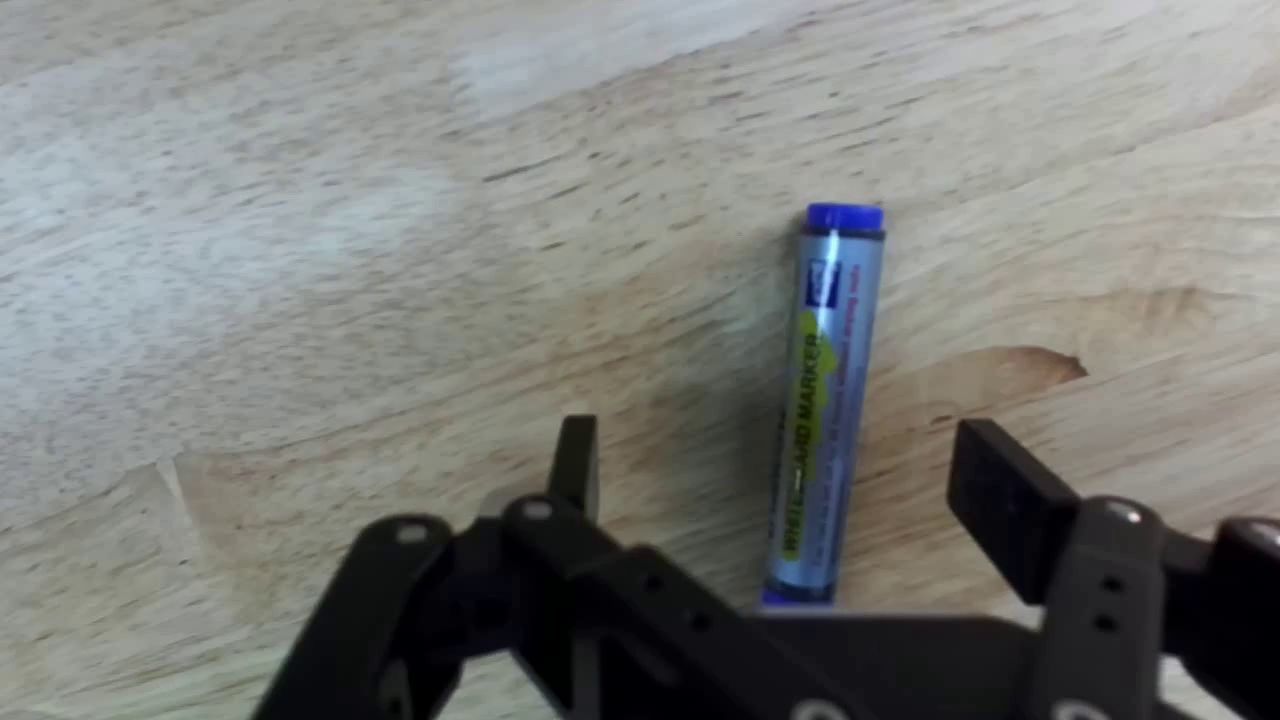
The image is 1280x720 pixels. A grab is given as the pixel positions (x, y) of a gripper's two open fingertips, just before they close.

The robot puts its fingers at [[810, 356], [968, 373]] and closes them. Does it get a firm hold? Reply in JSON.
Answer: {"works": false, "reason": "finger_hits_object"}

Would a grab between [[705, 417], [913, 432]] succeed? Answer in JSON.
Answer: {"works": true}

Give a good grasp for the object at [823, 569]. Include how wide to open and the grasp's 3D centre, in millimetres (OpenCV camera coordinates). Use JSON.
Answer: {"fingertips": [[731, 405], [894, 412]], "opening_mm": 40, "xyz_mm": [41, 11, 178]}

